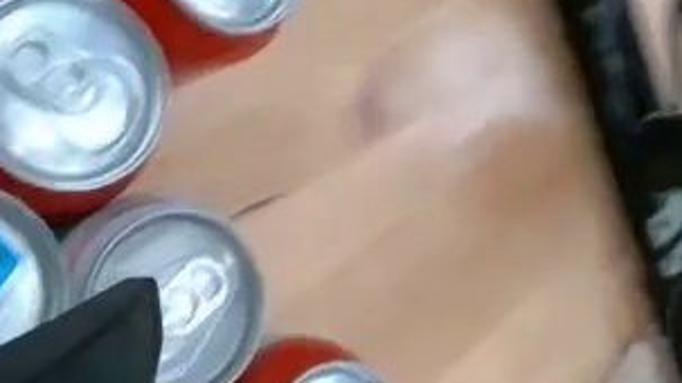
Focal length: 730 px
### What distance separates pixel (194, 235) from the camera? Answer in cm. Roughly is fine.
20 centimetres

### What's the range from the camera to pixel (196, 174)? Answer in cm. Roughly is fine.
34 centimetres

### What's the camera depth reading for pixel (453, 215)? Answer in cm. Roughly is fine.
44 centimetres

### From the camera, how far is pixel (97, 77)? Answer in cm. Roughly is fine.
19 centimetres

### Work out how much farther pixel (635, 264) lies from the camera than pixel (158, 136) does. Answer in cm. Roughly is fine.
36 centimetres

